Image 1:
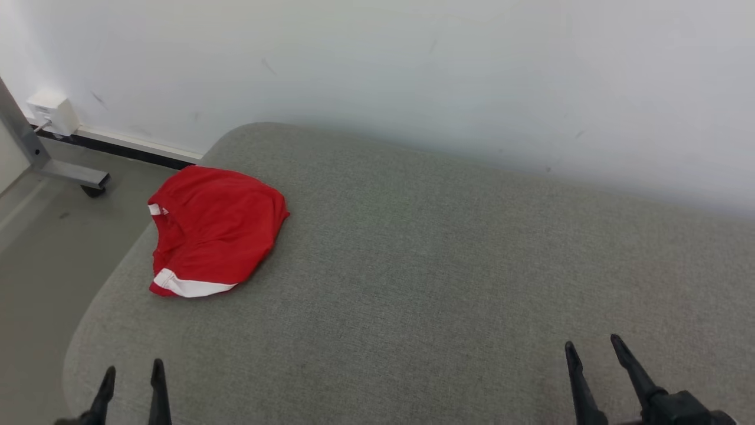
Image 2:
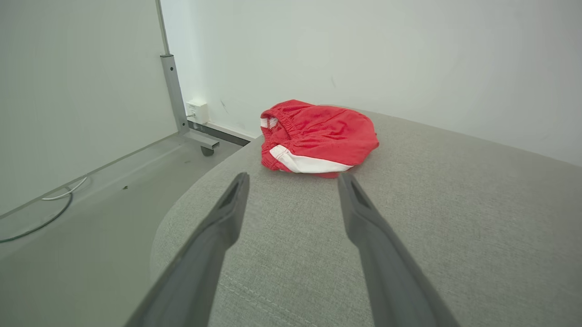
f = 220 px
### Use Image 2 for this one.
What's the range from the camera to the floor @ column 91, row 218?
640 millimeters

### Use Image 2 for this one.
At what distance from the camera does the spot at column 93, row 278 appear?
493 millimeters

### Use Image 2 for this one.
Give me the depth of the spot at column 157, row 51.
750 millimeters

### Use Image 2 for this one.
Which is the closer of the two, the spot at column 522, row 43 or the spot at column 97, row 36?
The spot at column 522, row 43

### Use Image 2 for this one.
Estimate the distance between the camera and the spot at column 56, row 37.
516 millimeters

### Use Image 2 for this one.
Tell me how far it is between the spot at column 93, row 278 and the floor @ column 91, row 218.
232 millimeters

